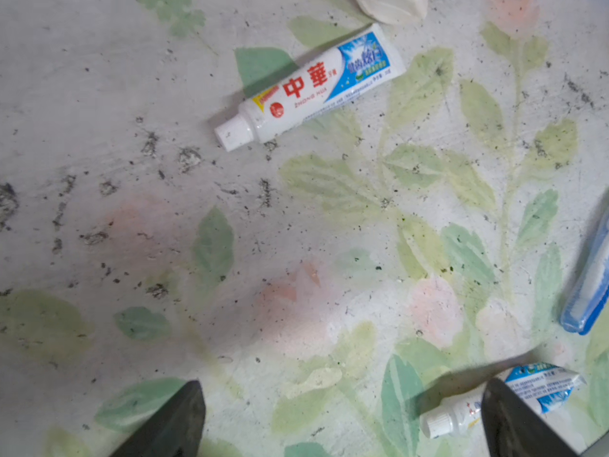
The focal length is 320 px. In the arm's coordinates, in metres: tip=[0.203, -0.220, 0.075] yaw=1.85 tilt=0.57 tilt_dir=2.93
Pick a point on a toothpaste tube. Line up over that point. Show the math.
Toothpaste tube: at (362, 63)
Where the gripper would land: (308, 330)
Gap right in the picture ≈ 0.027 m
Gap up in the picture ≈ 0.124 m
Picture right, in the arm's axes = (cos(yaw), sin(yaw)) = (cos(1.85), sin(1.85)) = (-0.276, 0.961)
Picture up, in the arm's axes = (-sin(yaw), cos(yaw)) = (-0.961, -0.276)
Move = gap right × picture right + gap up × picture up = 0.027 × (-0.276, 0.961) + 0.124 × (-0.961, -0.276) = (-0.127, -0.008) m
New position = tip + move = (0.203, -0.220) + (-0.127, -0.008) = (0.076, -0.228) m
Length of the move = √((-0.127)² + (-0.008)²) = 0.127 m
Lined up to begin with (within 0.02 m)? 0.127 ≥ 0.02, so no
